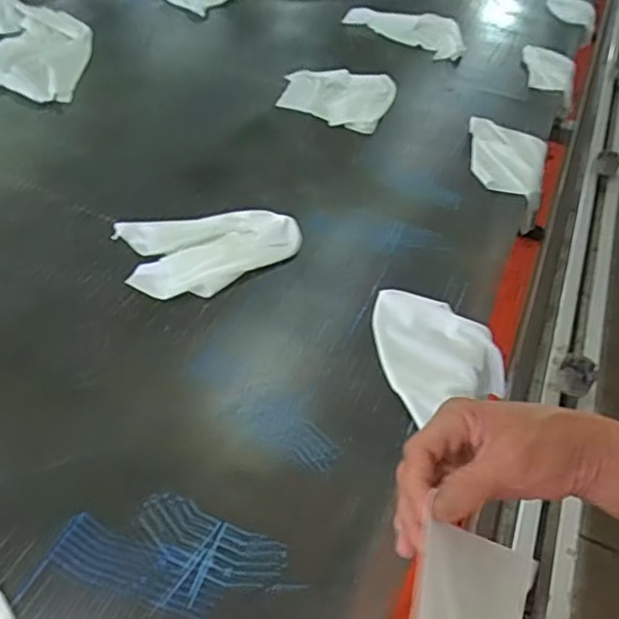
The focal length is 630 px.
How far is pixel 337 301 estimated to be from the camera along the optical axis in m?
0.736

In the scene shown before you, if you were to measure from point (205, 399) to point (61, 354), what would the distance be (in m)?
0.147

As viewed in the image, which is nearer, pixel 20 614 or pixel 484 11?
pixel 20 614

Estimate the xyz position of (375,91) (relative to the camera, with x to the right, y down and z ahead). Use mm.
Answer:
(117, -386, 1108)

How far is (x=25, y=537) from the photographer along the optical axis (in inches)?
19.38

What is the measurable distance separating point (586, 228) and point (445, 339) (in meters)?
0.458

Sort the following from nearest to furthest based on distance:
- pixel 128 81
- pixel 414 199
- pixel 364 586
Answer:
pixel 364 586
pixel 414 199
pixel 128 81

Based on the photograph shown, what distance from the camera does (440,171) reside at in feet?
3.247

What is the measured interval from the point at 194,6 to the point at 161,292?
0.871 m

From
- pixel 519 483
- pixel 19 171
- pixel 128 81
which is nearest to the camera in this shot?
pixel 519 483

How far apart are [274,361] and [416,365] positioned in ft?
0.496

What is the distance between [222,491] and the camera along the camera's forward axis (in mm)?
555

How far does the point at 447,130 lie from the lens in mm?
1114

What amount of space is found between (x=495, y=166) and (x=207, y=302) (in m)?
0.556

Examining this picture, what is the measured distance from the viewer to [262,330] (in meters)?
0.684

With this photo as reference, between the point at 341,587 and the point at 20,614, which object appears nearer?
the point at 20,614

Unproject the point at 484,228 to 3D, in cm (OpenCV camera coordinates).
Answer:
(27.4, -12.6, 97.8)

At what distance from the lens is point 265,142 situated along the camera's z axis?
3.087 ft

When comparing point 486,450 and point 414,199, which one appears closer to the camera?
point 486,450

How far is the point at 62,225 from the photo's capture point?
0.758m

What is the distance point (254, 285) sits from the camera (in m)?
0.730

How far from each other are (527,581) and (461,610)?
0.086m

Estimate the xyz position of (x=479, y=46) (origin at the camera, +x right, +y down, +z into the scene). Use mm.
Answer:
(406, -627, 1492)
